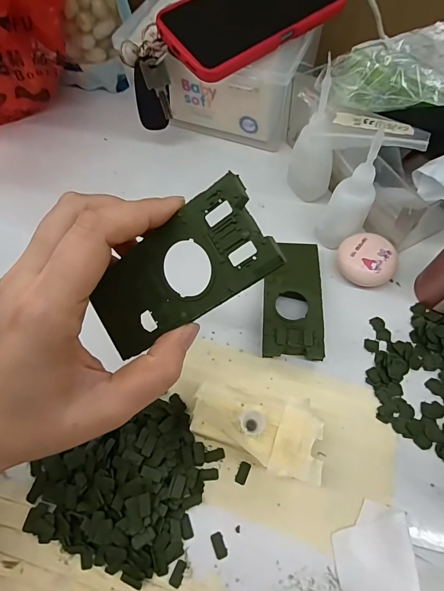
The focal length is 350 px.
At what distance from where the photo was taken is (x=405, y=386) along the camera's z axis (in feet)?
0.876

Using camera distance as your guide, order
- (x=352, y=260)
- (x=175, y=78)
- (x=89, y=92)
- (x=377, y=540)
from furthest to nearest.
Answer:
(x=89, y=92)
(x=175, y=78)
(x=352, y=260)
(x=377, y=540)

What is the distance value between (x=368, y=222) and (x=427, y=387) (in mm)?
147

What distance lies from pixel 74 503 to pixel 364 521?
188 millimetres

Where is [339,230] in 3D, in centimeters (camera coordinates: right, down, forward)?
(10.0, -5.6, 30.2)

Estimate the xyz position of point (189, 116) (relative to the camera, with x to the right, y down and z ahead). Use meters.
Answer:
(-0.035, -0.195, 0.383)

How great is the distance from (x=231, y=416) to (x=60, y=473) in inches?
4.95

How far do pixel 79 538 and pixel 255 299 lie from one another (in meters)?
0.211

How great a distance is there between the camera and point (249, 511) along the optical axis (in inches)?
9.28

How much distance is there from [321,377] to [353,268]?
0.094 metres

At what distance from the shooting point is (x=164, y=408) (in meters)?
0.263

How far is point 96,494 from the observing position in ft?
0.745

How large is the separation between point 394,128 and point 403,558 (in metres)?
0.285

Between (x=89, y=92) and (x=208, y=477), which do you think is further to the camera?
(x=89, y=92)

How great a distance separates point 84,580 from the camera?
0.223 meters

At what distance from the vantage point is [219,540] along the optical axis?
0.230m

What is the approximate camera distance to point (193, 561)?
22.5 centimetres

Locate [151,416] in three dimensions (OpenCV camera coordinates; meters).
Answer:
(-0.051, 0.088, 0.255)

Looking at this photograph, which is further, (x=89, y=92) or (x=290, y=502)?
(x=89, y=92)

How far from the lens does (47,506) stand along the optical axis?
23.8 centimetres

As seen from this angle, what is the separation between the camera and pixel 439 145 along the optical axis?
258 mm

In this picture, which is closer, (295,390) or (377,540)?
(377,540)

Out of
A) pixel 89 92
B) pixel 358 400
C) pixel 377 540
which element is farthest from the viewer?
pixel 89 92
